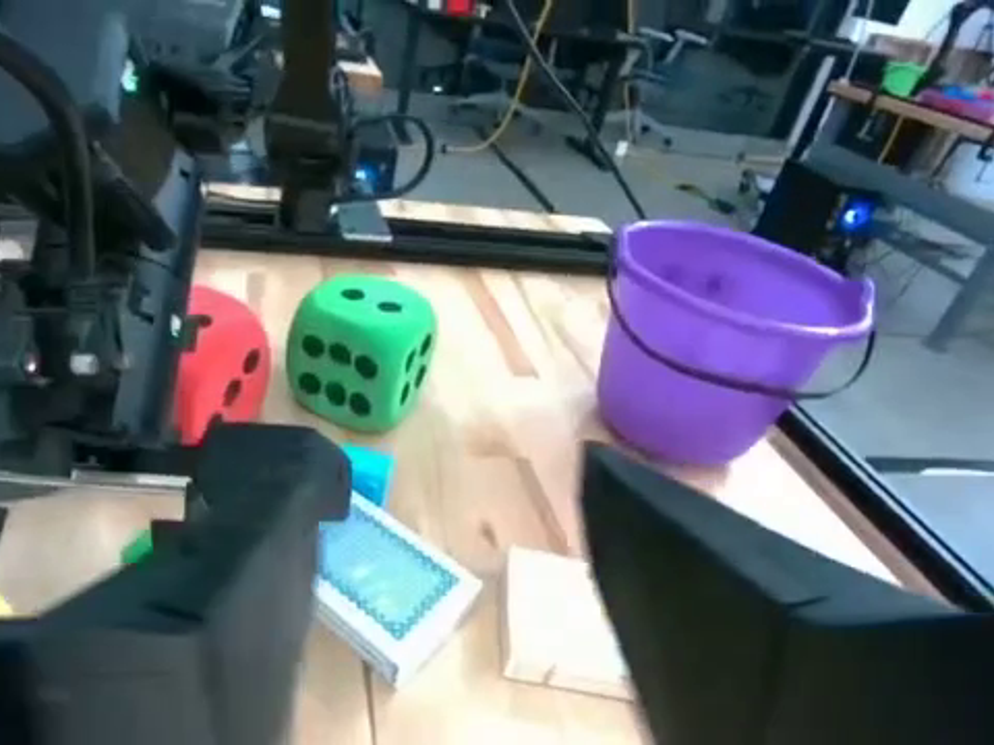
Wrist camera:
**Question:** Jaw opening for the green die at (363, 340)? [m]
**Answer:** 0.095 m

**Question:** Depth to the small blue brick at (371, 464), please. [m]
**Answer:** 0.377 m

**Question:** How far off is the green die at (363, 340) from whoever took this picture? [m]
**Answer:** 0.416 m

